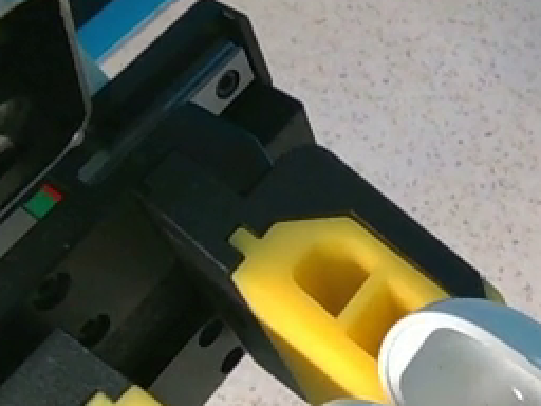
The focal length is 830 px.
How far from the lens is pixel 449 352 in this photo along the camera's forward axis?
4.26 inches

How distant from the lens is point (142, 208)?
0.138 meters

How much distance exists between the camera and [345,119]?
1.892 ft

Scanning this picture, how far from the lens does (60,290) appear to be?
13.6 cm

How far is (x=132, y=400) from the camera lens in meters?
0.118

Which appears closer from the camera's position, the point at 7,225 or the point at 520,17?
the point at 7,225

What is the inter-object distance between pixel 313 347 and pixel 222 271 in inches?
0.73

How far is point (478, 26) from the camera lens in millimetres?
557

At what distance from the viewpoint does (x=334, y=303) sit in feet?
0.413

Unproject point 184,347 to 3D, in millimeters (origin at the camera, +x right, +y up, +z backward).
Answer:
(-16, -27, -162)

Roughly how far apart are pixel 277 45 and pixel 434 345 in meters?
0.549

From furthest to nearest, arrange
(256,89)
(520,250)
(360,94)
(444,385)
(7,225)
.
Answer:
(360,94) → (520,250) → (256,89) → (7,225) → (444,385)

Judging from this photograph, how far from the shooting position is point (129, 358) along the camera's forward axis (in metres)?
0.154

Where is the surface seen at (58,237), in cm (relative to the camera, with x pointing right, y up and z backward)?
(-3.2, -0.5, -13.3)

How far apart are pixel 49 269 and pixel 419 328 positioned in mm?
57

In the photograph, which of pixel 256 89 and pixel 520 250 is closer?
pixel 256 89

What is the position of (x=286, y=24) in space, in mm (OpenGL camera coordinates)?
(13, 140, -645)

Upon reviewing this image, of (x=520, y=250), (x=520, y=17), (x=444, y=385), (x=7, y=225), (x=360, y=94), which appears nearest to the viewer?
(x=444, y=385)

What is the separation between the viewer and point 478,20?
559 millimetres

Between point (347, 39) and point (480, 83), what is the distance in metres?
0.118

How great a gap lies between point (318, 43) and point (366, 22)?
4.0 centimetres

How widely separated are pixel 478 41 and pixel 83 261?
46.6 centimetres

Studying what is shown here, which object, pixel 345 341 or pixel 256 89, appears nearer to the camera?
pixel 345 341
